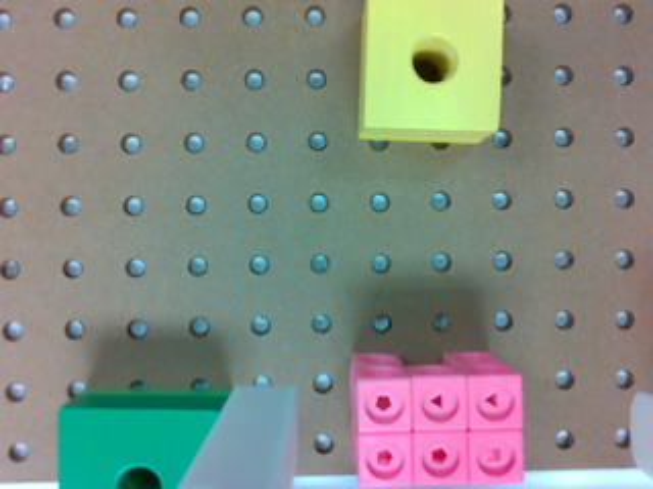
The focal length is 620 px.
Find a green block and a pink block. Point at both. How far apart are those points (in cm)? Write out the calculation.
Green block: at (129, 439), depth ≈ 23.0 cm
Pink block: at (494, 451), depth ≈ 22.6 cm
Offset across the image ≈ 13.2 cm
Depth offset = 23.0 - 22.6 = 0.4 cm
Total distance = √(offset across the image² + depth offset²) = √(13.2² + 0.4²) = 13.2 cm
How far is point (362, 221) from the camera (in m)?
0.259
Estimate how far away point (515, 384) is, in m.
0.222
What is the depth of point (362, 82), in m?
0.240
